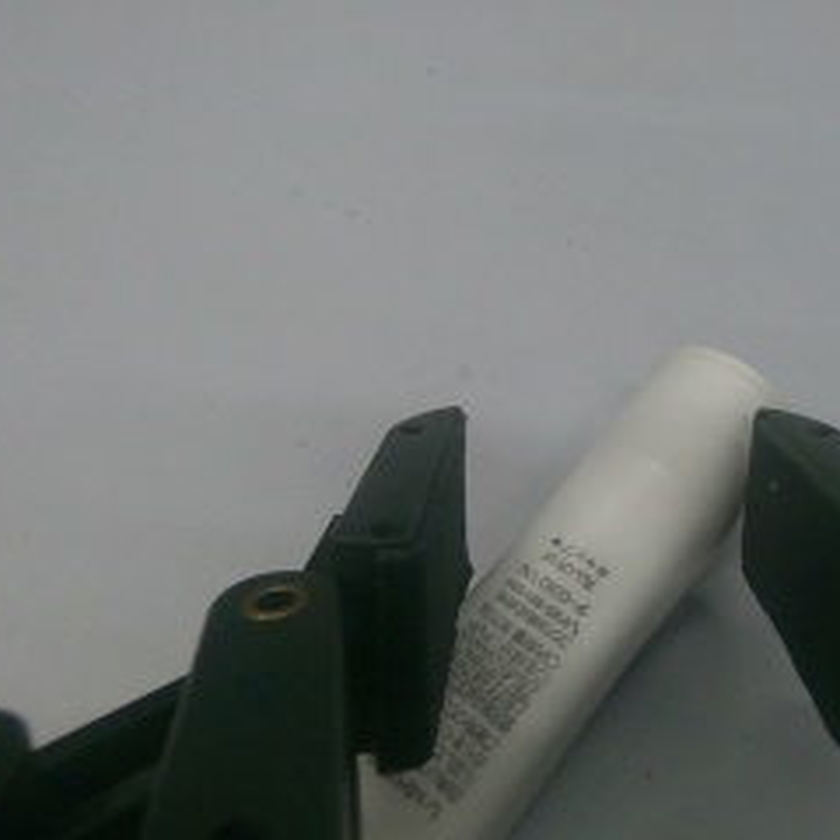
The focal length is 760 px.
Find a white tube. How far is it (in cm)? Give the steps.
Location: (607, 596)
Edge pixels: (503, 560), (631, 657)
Apparent size = √((631 − 503)² + (657 − 560)²) = 161 px
Real size ≈ 2.1 cm
Distance from the camera = focal length × real size ÷ apparent size = 760 × 2.1 ÷ 161 = 9.9 cm
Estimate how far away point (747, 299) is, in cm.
15.3
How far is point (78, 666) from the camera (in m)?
0.113
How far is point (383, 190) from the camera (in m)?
0.174
